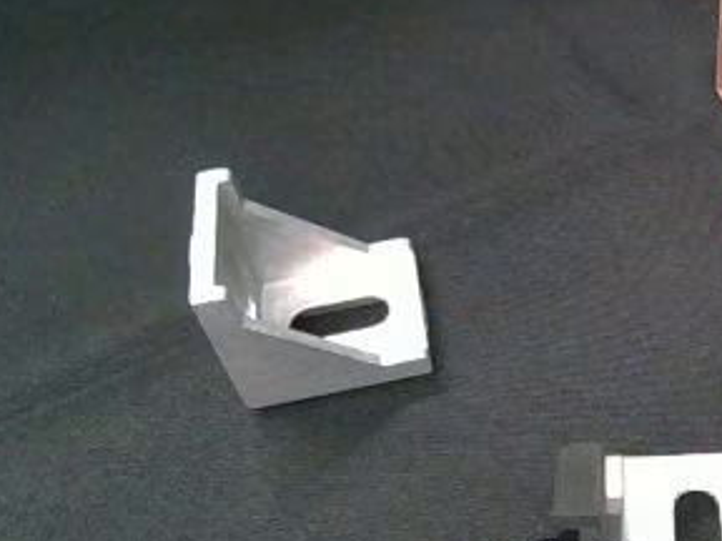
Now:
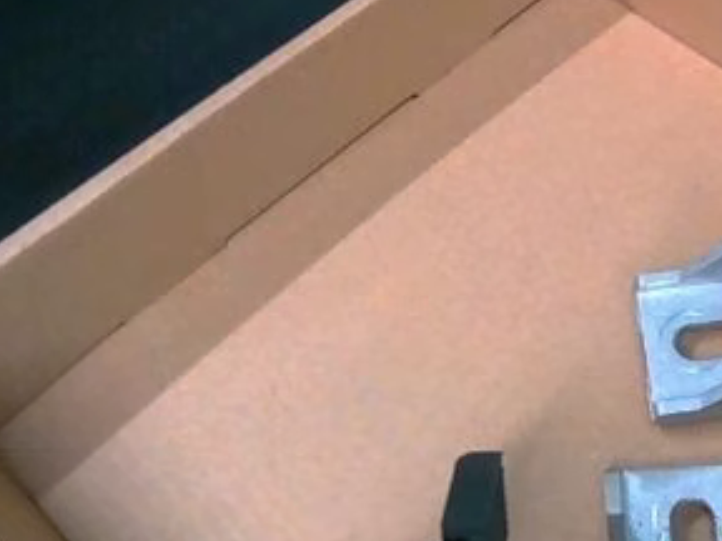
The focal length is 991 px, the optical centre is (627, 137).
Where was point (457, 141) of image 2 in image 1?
out of view
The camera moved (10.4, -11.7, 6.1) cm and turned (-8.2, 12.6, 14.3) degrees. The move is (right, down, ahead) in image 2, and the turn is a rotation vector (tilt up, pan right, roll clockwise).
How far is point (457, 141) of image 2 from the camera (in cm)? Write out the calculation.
In image 1: out of view, so can't triangulate
Estimated depth ≈ 26.6 cm
